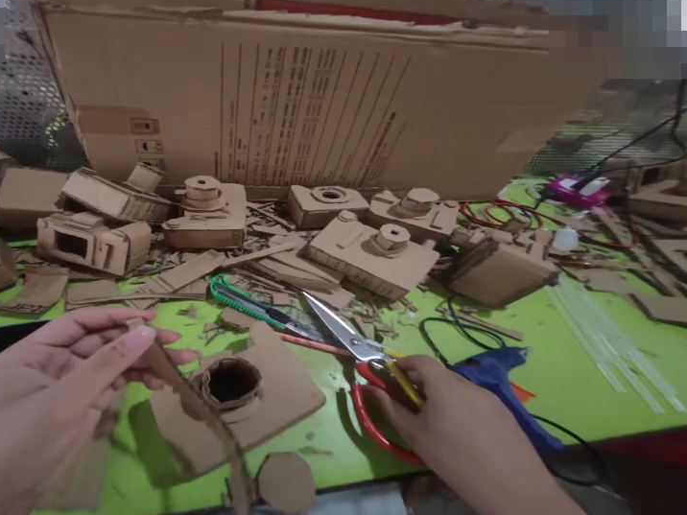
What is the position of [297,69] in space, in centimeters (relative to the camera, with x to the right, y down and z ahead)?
(-5.7, -31.9, 38.1)

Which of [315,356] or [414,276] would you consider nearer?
[315,356]

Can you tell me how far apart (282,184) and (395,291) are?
0.967 ft

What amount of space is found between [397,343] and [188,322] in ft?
0.841

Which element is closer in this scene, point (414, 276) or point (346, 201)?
point (414, 276)

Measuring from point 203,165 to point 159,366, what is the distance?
16.14 inches

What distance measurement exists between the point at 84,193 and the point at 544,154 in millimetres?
1076

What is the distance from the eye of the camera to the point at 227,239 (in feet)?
1.350

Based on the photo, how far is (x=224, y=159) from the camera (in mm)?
452

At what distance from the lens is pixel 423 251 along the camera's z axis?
18.44 inches

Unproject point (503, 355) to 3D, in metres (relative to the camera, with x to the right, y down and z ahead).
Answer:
(0.173, 0.148, 0.438)

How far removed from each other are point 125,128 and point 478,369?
1.957 feet

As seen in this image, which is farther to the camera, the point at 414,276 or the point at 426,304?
the point at 426,304

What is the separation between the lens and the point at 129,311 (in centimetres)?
17.7

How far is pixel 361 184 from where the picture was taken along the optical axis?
1.908ft

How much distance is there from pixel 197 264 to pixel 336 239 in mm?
201

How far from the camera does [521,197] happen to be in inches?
32.24

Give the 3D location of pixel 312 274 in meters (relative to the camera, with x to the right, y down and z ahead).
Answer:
(-0.044, 0.031, 0.437)

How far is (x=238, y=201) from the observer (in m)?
0.445

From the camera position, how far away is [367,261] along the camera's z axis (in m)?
0.438

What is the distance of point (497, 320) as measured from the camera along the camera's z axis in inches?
20.17
